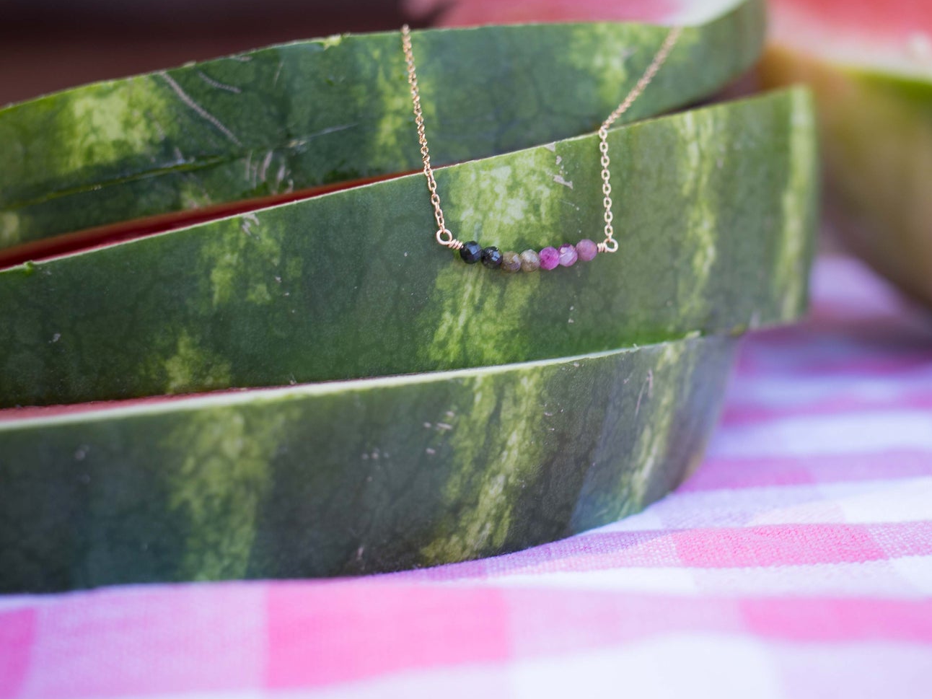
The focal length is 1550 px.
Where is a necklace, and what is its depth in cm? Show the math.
Position in the image: (547, 252)
Edges: (436, 233), (680, 30)
Span in pixels = √((680 - 436)² + (233 - 30)²) = 317 px
Actual span ≈ 6.5 cm
Depth = focal length · actual span / span in pixels = 1550 · 6.5 / 317 = 31.8 cm
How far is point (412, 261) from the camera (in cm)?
31.4
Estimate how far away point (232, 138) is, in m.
0.320
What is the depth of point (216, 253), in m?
0.309
